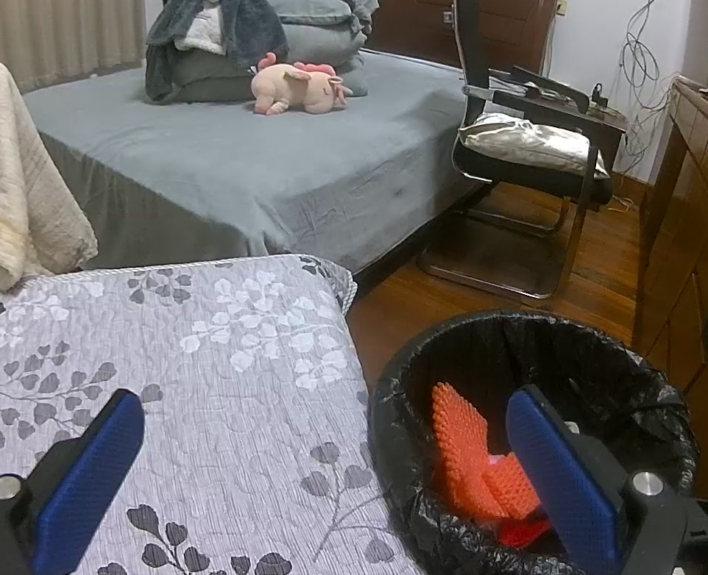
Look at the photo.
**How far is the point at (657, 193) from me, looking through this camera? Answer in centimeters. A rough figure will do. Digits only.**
167

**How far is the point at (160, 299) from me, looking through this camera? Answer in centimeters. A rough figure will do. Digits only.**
51

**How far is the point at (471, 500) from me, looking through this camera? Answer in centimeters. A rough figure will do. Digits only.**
37

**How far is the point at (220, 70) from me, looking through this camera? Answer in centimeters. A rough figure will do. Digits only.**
137

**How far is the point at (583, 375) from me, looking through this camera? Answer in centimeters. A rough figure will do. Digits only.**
50

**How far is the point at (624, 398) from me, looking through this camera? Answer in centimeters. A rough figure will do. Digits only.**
45

